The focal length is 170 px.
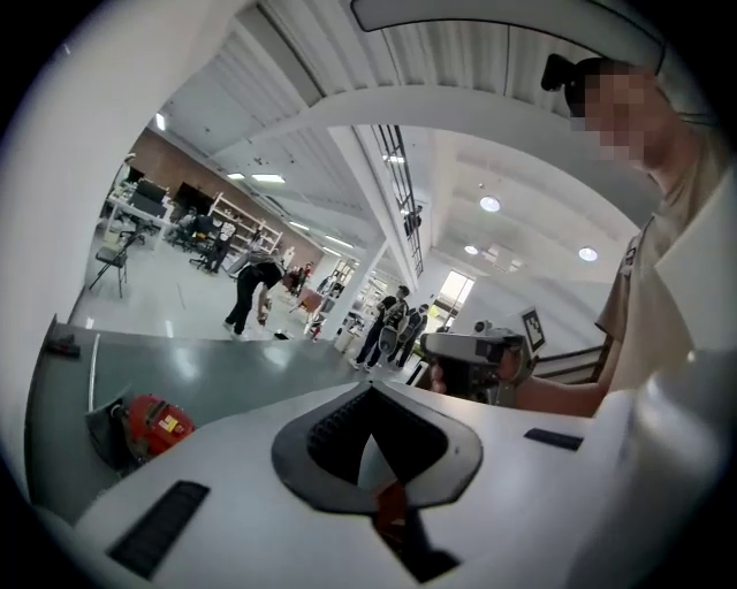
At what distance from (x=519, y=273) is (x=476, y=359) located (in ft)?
26.131

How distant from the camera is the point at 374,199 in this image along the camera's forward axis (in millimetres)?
2433

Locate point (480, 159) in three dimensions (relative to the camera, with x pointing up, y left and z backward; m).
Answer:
(3.665, -2.987, -3.414)

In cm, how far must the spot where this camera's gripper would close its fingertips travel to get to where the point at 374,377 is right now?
316.7

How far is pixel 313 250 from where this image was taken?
617.2 cm

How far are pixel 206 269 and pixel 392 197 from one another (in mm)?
4622

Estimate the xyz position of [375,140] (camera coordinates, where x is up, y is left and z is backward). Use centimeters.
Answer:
(188.4, -9.5, -167.7)

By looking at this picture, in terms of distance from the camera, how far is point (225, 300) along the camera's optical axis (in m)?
2.883

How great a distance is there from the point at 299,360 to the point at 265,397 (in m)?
0.905

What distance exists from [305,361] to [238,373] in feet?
3.261

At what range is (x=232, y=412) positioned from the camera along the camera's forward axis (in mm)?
897

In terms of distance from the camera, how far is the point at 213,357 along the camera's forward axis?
1.235m

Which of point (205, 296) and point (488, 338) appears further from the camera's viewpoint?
point (205, 296)

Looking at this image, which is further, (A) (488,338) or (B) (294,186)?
(B) (294,186)

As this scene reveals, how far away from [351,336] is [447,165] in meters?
5.282

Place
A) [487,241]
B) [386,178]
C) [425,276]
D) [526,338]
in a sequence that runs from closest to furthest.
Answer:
[526,338], [386,178], [487,241], [425,276]

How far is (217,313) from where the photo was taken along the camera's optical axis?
2351mm

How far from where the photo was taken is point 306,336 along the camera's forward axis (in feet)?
12.344

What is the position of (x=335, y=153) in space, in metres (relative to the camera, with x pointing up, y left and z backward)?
(1.608, 0.361, -1.605)

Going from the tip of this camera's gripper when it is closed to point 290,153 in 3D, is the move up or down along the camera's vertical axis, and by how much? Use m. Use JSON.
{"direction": "up", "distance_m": 2.522}

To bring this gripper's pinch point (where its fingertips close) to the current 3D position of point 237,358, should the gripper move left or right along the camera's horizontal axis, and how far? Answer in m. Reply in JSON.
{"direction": "left", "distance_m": 1.307}

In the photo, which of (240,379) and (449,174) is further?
(449,174)

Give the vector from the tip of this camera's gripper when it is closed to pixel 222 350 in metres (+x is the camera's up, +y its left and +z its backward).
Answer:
(-0.478, 1.452, -1.288)

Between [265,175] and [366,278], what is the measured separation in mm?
2924

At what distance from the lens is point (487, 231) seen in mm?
5798

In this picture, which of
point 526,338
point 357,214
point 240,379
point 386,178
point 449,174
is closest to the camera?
point 526,338

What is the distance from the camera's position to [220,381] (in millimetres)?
1067
